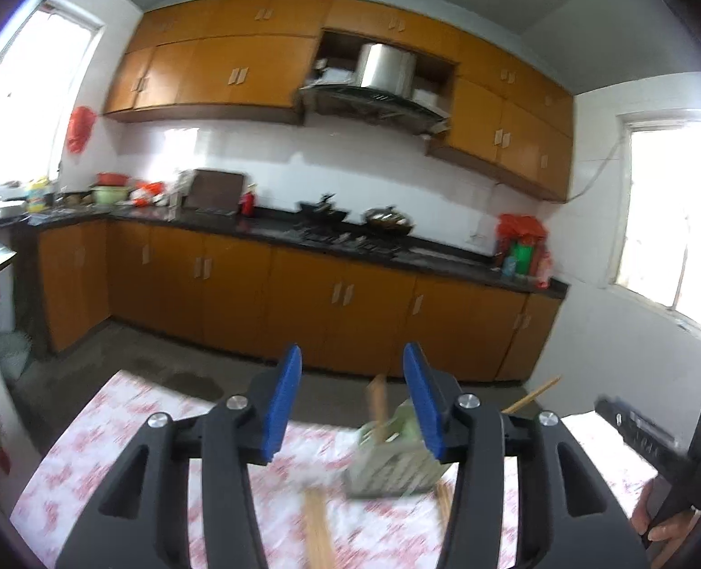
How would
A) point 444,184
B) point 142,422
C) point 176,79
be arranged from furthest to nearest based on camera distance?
point 444,184, point 176,79, point 142,422

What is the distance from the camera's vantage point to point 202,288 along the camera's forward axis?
4.363ft

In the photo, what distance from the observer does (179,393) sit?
1076 mm

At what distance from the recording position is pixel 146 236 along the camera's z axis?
1223 millimetres

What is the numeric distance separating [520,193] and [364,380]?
1863mm

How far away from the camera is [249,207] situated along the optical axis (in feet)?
5.56

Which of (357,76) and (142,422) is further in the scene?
(357,76)

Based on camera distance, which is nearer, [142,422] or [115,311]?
[142,422]

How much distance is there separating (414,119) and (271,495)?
1.77 metres

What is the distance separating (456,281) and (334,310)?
671mm

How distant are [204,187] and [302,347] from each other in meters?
1.26

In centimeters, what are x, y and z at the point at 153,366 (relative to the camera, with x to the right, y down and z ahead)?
(-105.7, 44.2, 117.2)

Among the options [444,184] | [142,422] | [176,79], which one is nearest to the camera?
[142,422]

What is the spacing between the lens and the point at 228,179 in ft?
5.42

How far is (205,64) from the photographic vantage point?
1.13 meters

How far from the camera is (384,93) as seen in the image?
3.982 ft

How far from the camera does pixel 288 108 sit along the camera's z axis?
130.1 centimetres

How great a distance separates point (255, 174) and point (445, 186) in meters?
1.33

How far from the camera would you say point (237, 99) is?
1.24 metres

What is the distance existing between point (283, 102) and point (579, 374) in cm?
243.5

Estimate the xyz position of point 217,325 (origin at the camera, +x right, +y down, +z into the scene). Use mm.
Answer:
(-733, 226, 1394)

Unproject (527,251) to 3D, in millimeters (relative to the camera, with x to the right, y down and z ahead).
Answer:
(1304, -243, 1745)

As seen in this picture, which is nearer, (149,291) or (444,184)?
(149,291)
